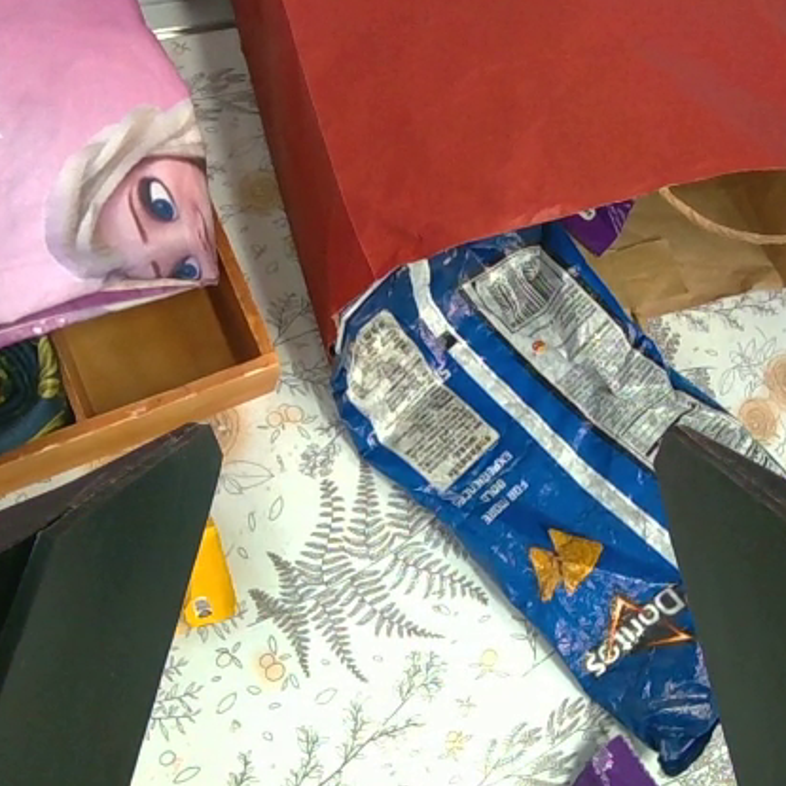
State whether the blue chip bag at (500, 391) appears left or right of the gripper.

Right.

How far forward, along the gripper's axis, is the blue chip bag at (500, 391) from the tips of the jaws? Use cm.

16.5 cm.

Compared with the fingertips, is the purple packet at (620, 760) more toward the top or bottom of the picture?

Bottom.

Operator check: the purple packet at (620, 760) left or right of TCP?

Right.

